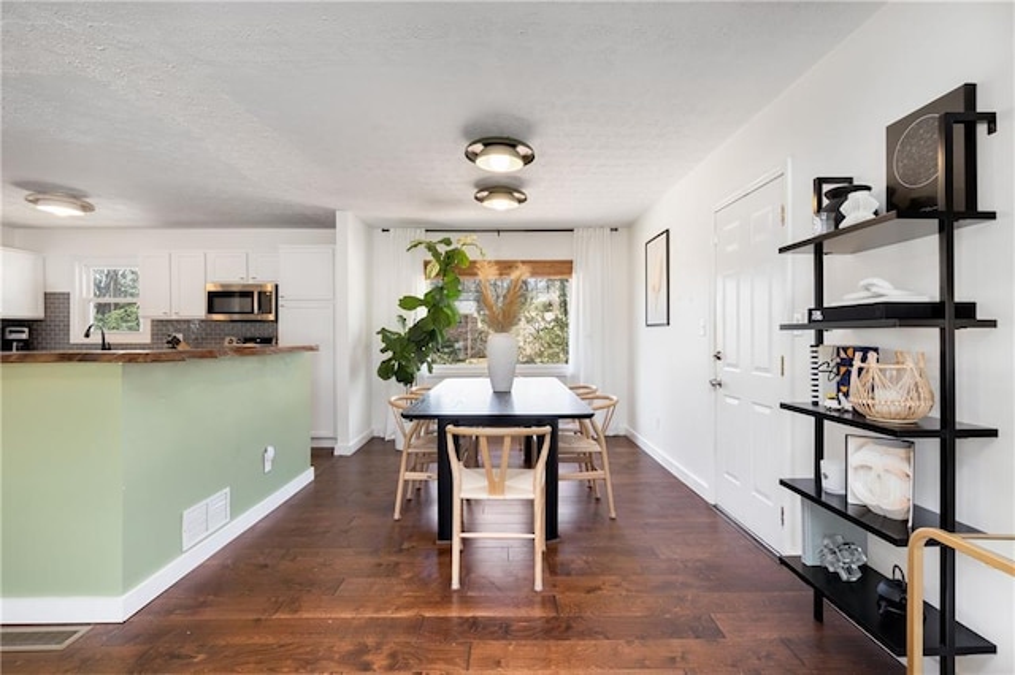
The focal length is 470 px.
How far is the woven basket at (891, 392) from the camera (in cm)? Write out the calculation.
Edges: (848, 395), (934, 394)
Actual span: about 27.8 cm
Apparent span = sqrt((934 - 848)^2 + (395 - 394)^2) = 86 px
Depth = focal length * actual span / apparent span = 470 * 27.8 / 86 = 151.9 cm
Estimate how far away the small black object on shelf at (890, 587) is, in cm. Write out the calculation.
Edges: (894, 564), (893, 615)
Actual span: about 17.6 cm
Apparent span = sqrt((894 - 893)^2 + (615 - 564)^2) = 51 px
Depth = focal length * actual span / apparent span = 470 * 17.6 / 51 = 162.2 cm
